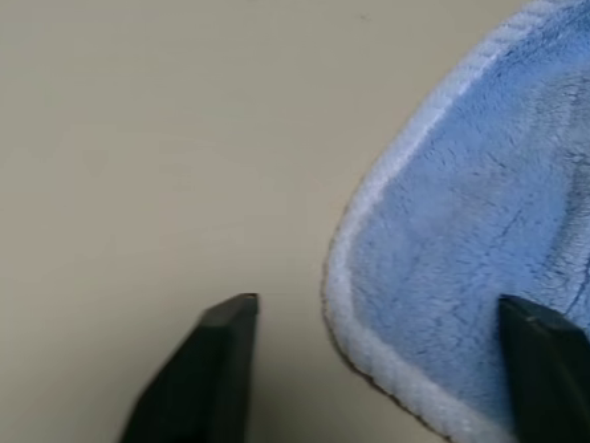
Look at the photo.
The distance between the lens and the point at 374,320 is 12cm.
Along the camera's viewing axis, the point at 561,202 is 13cm out.
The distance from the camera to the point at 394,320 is 12cm.
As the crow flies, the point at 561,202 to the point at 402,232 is 4cm.
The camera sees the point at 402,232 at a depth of 12cm.
